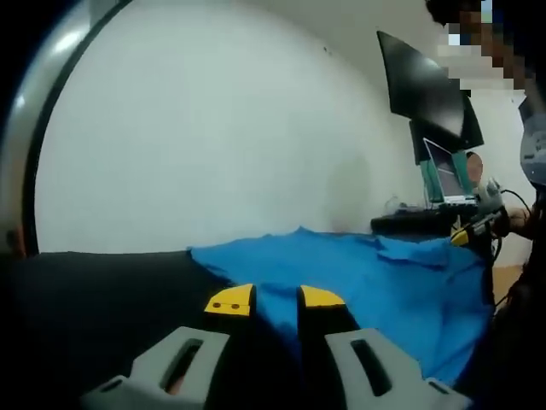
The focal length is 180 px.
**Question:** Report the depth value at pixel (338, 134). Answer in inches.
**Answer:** about 42.8 inches

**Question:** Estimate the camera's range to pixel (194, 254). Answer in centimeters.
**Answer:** about 44.7 centimeters

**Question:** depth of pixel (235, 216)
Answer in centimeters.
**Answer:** about 67.5 centimeters

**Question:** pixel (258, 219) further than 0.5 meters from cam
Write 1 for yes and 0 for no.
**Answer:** 1

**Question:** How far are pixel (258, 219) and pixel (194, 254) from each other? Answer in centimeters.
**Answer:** about 33.6 centimeters

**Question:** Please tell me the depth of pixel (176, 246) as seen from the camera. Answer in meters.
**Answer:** about 0.526 meters

